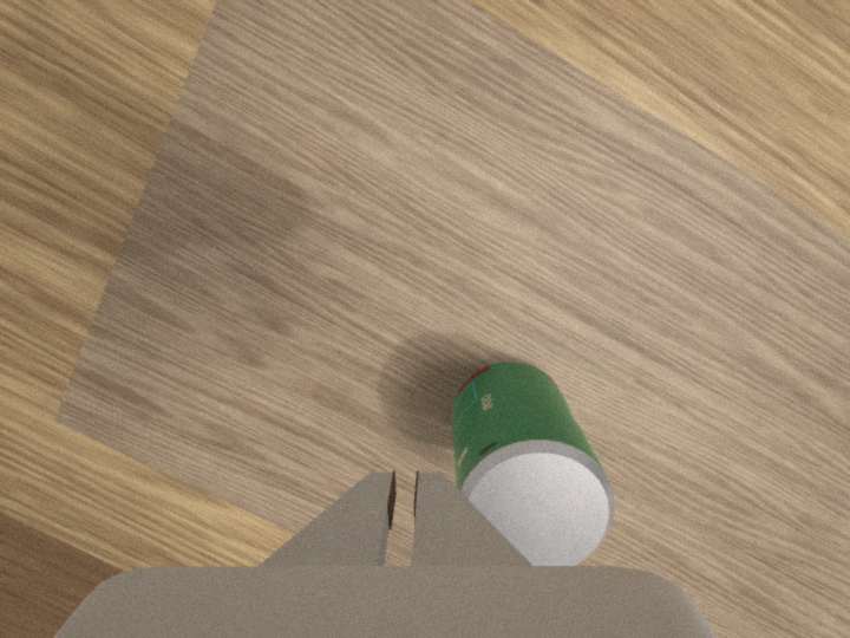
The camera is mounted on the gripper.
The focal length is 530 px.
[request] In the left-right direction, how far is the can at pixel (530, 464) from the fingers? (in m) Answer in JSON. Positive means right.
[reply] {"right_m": 0.050}
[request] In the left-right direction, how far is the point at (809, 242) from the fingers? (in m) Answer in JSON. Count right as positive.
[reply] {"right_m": 0.229}
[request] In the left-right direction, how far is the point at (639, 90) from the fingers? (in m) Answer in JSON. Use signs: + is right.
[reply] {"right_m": 0.119}
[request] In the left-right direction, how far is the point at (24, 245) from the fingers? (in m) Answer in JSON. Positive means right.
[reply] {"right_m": -0.251}
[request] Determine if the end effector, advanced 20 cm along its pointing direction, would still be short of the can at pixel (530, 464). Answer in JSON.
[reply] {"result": false}
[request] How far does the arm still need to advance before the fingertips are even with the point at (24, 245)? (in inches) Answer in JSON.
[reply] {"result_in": 7.8}
